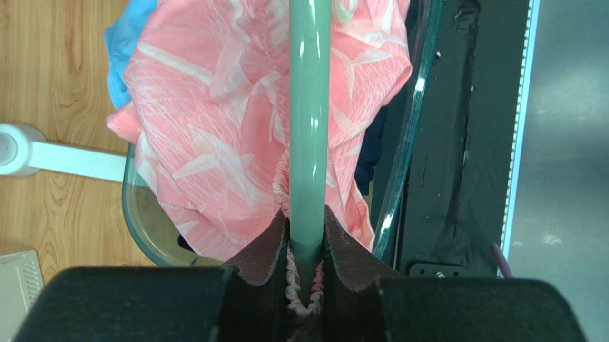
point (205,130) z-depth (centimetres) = 19
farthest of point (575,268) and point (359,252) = point (575,268)
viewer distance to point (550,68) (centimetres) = 35
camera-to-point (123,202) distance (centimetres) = 28
